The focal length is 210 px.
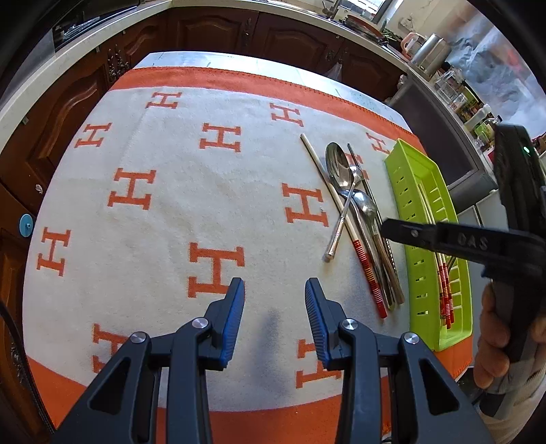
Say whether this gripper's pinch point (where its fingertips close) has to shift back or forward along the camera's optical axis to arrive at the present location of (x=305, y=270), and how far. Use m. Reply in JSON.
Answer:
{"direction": "forward", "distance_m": 0.056}

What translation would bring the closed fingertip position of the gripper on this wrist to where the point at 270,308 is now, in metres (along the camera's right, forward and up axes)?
(0.000, 0.034, -0.028)

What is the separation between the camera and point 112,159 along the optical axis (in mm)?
169

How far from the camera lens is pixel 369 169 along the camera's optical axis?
0.27 metres

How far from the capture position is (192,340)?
0.07 meters

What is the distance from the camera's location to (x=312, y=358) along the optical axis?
0.16 meters

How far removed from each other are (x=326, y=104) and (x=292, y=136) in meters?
0.14

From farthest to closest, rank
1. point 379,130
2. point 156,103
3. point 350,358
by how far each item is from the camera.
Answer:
1. point 379,130
2. point 156,103
3. point 350,358

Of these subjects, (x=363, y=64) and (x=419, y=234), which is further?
(x=363, y=64)

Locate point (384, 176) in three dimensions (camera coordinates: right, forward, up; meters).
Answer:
(0.172, 0.279, 0.084)

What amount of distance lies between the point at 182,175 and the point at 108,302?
0.14m

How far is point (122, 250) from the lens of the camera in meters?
0.14

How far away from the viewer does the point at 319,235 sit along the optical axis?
20.5 centimetres

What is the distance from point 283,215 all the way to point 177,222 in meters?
0.10

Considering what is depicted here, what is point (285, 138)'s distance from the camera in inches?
9.63

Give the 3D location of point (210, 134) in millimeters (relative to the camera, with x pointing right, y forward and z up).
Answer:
(-71, 215, 112)

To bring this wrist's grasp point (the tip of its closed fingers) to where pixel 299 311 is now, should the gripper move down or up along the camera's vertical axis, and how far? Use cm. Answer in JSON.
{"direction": "down", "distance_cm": 3.3}

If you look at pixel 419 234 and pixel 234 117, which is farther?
pixel 234 117

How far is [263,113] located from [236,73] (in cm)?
12.9

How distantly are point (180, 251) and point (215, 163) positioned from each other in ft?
0.32

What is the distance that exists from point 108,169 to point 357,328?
0.817 ft

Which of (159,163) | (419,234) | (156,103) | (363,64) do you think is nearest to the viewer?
(419,234)

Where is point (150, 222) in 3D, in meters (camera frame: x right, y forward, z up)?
(-0.106, 0.161, 0.009)

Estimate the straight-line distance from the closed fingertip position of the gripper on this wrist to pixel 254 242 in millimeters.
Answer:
60

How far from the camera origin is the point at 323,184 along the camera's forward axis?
0.763 feet

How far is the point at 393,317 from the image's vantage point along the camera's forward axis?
194 mm

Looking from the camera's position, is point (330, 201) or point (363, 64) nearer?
point (330, 201)
